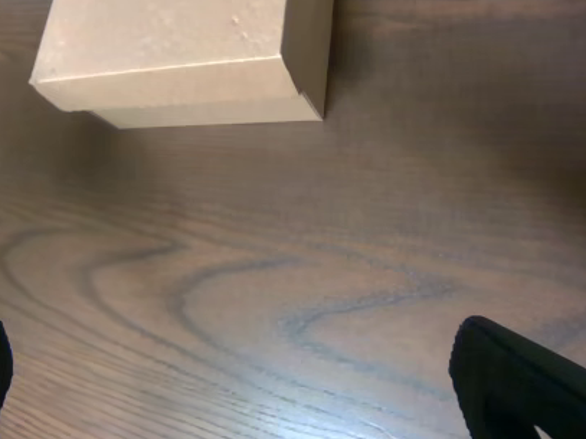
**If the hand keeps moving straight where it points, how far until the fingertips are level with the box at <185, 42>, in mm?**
225 millimeters along the approach axis.

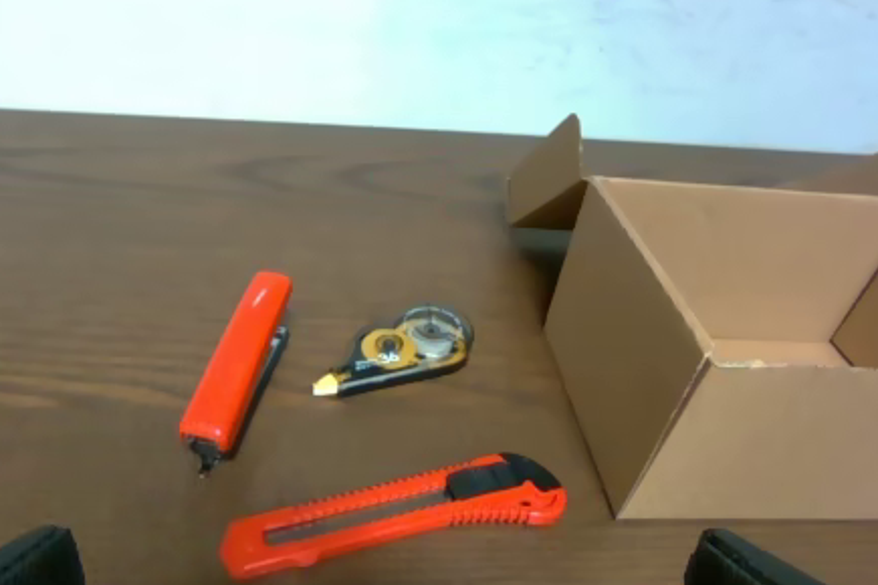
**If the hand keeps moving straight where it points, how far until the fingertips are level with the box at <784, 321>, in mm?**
286 millimeters along the approach axis.

